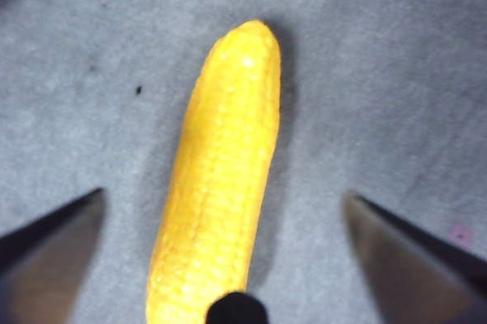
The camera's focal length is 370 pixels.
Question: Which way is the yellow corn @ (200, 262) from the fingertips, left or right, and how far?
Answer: Just about 0.011m left.

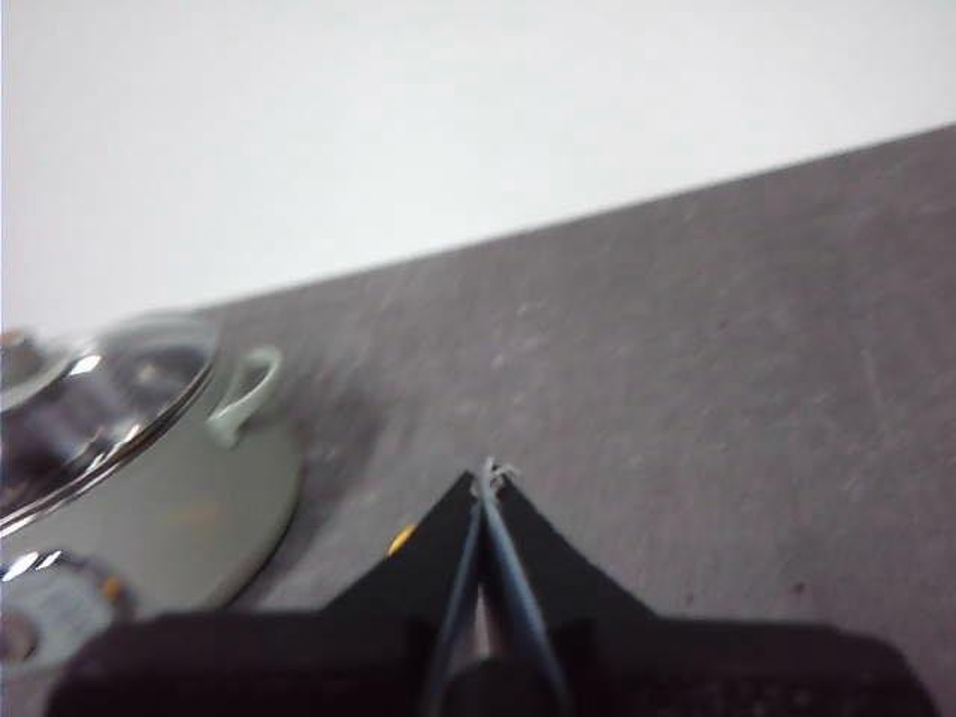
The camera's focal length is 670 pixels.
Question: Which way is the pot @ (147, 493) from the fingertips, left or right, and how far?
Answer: Just about 0.188m left.

